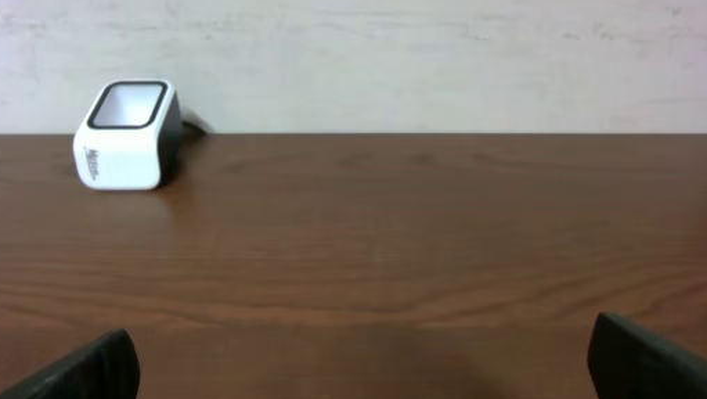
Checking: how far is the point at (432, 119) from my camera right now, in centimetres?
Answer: 59 cm
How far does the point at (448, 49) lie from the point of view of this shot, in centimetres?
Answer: 55 cm
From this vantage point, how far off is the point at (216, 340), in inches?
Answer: 12 in
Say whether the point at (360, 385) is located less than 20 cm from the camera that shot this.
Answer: no
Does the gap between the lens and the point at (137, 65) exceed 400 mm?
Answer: yes
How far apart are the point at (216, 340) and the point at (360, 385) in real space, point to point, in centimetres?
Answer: 10 cm
